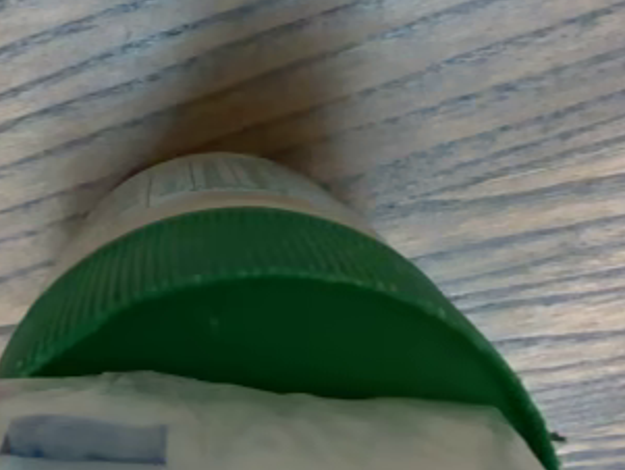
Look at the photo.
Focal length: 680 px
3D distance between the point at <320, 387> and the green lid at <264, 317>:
10 mm
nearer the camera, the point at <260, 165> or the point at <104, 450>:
the point at <104, 450>
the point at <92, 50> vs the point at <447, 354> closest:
the point at <447, 354>
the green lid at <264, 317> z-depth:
67 mm
